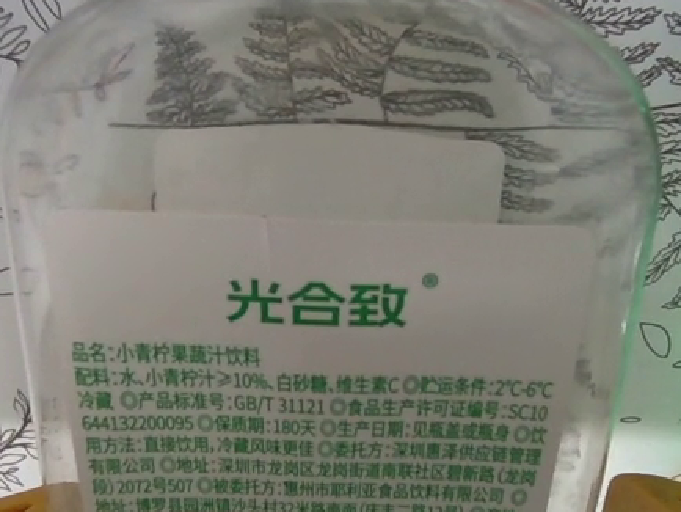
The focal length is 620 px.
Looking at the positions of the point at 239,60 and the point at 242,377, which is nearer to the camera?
the point at 242,377

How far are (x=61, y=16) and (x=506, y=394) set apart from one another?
0.082 m

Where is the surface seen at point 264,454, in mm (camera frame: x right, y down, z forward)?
(-8, 21, 64)

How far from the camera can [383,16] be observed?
0.292ft

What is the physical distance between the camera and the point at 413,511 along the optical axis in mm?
65

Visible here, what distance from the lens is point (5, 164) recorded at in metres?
0.096

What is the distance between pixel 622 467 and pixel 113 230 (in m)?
0.100

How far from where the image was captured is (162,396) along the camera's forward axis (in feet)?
0.209

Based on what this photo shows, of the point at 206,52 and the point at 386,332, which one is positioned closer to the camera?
the point at 386,332

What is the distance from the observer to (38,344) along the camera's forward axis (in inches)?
4.12

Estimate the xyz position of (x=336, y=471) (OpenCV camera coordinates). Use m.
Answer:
(0.000, 0.023, 0.064)

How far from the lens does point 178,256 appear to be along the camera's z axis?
0.062m

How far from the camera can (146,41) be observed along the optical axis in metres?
0.089

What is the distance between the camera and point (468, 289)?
62 millimetres

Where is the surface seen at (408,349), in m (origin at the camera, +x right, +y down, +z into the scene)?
(0.007, 0.009, 0.062)

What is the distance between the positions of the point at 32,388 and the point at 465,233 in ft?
0.282

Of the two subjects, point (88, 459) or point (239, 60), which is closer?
point (88, 459)

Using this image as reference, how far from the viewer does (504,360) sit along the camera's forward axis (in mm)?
62

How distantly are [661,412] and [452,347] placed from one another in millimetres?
69
